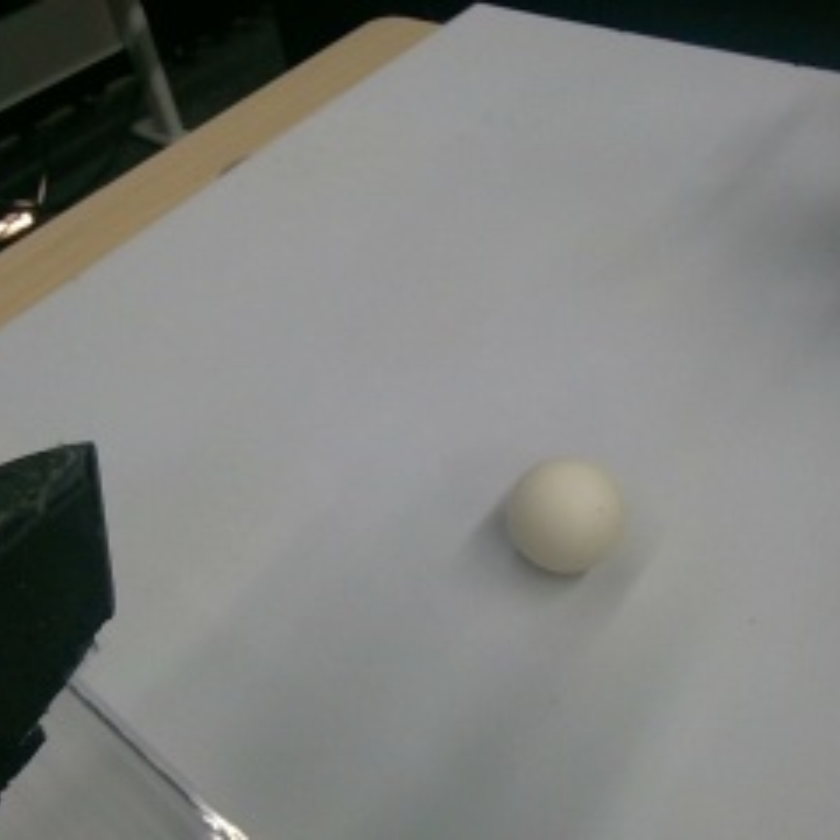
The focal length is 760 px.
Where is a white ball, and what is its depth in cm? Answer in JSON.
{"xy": [565, 505], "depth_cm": 24.5}
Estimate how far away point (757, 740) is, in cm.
22.8
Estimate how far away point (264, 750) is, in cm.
23.9
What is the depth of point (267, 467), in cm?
31.3
